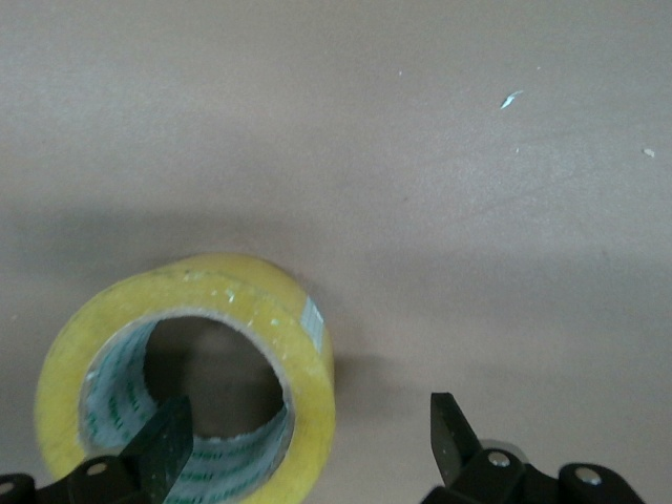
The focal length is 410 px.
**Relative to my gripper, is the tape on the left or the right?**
Compared with the jaws, the tape is off to the left.

